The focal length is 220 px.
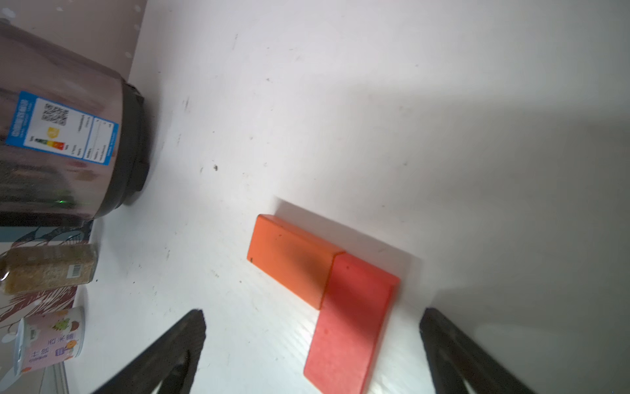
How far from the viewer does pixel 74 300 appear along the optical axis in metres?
0.419

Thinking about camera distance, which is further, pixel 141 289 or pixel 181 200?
pixel 141 289

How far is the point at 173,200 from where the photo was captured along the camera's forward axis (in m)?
0.237

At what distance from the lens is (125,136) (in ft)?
0.821

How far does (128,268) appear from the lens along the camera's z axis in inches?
11.38

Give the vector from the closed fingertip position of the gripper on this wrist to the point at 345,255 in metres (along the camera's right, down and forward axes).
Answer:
(0.015, -0.022, 0.015)

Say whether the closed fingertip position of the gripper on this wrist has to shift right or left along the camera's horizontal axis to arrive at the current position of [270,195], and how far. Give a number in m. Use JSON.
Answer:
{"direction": "left", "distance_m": 0.031}

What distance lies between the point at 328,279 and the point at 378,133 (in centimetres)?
7.5

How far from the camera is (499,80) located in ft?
0.298

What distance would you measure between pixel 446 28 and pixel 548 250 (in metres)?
0.097

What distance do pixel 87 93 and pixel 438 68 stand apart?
0.318 m

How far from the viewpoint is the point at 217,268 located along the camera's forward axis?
0.181 meters

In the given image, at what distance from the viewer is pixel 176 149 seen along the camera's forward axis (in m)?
0.246

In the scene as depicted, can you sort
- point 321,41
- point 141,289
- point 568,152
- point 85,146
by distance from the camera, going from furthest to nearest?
point 141,289
point 85,146
point 321,41
point 568,152

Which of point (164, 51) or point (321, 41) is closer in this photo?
point (321, 41)

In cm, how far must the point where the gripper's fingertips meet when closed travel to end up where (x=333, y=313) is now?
1.6

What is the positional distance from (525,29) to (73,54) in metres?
0.388

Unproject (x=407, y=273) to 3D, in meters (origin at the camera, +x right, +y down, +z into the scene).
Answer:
(0.045, 0.035, 0.104)

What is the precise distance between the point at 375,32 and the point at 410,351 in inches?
6.03

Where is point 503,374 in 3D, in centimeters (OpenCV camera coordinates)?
(5.4, 4.7, 6.2)

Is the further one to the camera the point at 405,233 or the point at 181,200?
the point at 181,200

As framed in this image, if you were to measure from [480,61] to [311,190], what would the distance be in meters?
0.099

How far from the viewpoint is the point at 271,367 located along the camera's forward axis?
14.2cm

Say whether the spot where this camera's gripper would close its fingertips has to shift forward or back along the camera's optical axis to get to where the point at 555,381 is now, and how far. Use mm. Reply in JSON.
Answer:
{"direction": "back", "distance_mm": 20}

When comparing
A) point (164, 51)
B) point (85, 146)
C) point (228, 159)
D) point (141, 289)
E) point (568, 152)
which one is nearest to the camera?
point (568, 152)

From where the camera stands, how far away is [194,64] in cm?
24.2

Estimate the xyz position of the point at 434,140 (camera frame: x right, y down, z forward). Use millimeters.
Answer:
(56, -24, 102)
